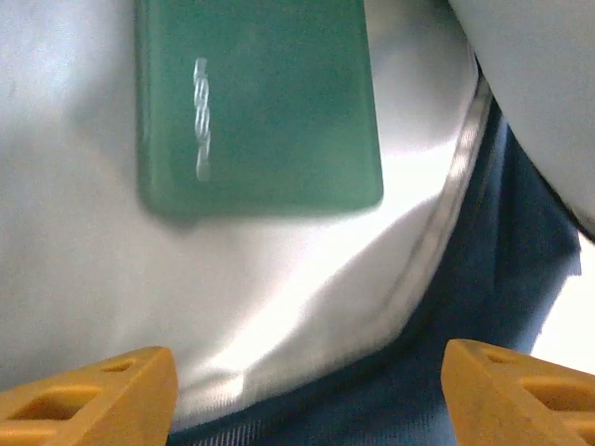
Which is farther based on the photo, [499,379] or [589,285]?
[589,285]

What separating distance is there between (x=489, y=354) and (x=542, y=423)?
2.4 centimetres

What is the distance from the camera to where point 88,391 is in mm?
72

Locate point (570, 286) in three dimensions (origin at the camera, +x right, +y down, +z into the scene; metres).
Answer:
(0.211, 0.049, 0.296)

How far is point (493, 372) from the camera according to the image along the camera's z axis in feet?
0.24

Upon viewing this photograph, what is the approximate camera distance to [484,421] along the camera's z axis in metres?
0.07

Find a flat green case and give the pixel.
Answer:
(258, 92)

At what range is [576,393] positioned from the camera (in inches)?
2.73

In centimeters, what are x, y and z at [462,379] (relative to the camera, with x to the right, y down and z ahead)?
(3.6, 3.4, 8.4)

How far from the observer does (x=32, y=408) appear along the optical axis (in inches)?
2.71

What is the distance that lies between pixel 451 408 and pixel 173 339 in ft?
0.25

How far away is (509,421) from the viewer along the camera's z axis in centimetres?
6.5

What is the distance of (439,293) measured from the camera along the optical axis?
16.4 centimetres

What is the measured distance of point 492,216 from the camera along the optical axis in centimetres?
17.6

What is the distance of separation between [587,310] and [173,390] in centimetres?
33.6

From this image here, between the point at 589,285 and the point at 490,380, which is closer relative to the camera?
the point at 490,380
